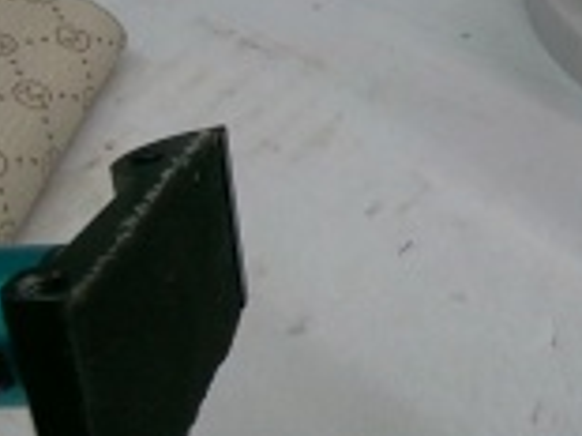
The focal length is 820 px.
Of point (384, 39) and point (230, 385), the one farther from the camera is point (384, 39).
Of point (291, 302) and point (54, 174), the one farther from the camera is point (54, 174).
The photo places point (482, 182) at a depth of 20.7 cm.
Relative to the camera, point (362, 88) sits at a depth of 23.8 cm.
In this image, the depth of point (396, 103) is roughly 23.1 cm.
